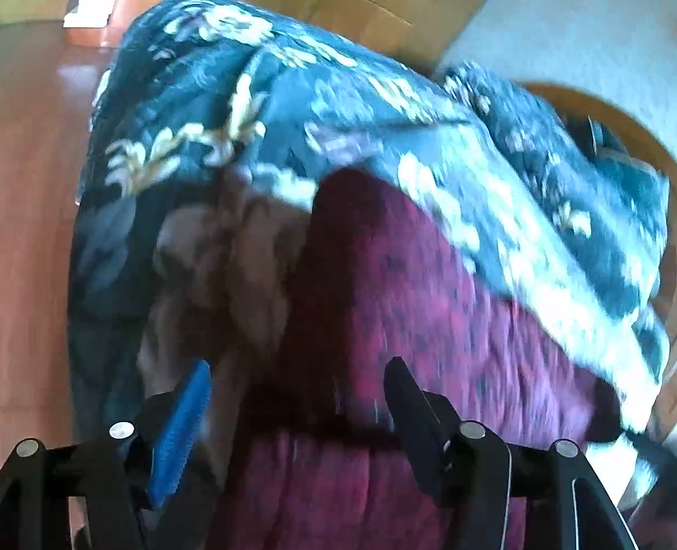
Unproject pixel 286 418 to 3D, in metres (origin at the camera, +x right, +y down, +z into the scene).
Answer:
(-0.026, 0.075, 0.168)

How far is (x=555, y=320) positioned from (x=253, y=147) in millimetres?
524

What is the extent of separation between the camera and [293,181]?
321 millimetres

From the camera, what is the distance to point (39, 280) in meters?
0.57

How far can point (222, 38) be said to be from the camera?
1.401 feet

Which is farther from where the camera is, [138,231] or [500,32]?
[500,32]

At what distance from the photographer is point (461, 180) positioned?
0.62 metres

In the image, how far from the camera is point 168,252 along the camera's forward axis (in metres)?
0.21

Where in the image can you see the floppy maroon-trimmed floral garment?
[354, 174]

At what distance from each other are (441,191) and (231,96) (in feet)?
1.13

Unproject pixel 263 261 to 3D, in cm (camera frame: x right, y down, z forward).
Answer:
(-5.4, -1.0, 24.3)

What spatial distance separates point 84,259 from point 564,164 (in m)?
1.29

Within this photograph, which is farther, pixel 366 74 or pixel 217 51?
pixel 366 74

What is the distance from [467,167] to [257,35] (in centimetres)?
51.7

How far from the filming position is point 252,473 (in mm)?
142

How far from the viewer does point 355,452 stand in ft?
0.57

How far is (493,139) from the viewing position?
1083 mm

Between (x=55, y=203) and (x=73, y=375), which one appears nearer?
(x=73, y=375)
